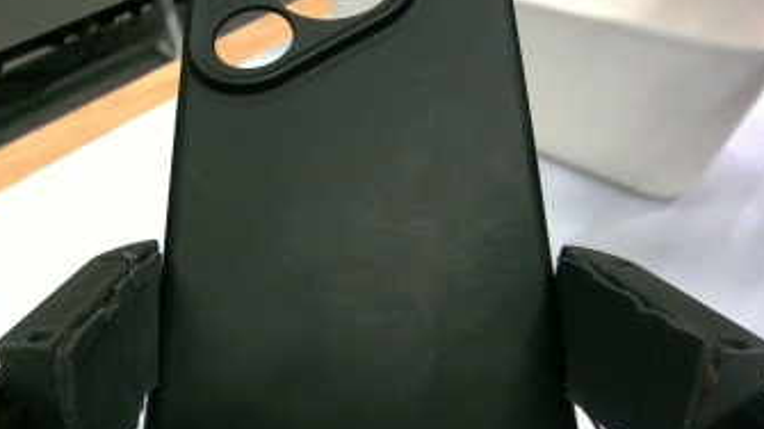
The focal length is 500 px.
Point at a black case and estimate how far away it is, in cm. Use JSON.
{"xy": [359, 407], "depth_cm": 7.9}
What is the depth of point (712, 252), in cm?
25.8
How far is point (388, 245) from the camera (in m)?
0.087
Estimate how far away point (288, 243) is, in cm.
8.7
